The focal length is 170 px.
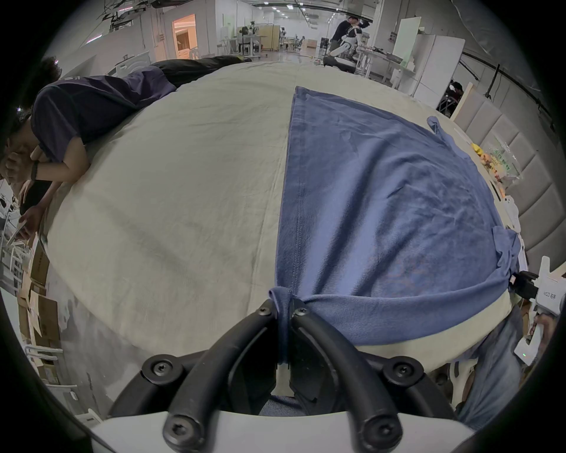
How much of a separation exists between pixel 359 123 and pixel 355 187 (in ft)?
0.62

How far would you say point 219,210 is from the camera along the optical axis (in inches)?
6.02

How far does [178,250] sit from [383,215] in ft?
0.67

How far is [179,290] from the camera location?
0.12 m

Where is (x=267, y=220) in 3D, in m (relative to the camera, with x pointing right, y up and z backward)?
(-0.014, 0.007, -0.151)

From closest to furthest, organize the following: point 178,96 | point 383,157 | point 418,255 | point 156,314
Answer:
1. point 156,314
2. point 418,255
3. point 383,157
4. point 178,96

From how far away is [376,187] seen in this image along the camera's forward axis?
0.18 m

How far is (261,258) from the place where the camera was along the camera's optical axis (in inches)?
5.31

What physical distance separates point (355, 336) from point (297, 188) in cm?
14.7

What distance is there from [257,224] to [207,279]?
0.06 metres

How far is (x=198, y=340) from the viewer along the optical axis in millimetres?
101

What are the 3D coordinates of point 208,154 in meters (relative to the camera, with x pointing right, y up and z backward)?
(-0.096, 0.094, -0.190)

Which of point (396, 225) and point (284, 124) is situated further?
point (284, 124)

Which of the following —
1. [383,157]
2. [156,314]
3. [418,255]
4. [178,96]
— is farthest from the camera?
[178,96]

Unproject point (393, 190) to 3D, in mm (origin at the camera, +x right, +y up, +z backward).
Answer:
(141, 47, -182)

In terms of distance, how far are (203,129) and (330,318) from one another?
0.30 metres

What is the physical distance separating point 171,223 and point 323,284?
0.495 feet

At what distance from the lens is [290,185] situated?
0.17 metres

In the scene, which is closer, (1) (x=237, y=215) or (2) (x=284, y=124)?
(1) (x=237, y=215)

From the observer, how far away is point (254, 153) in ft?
0.64

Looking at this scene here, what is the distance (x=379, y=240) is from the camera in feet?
0.47

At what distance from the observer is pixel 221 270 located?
0.13 meters

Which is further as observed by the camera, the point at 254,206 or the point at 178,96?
the point at 178,96
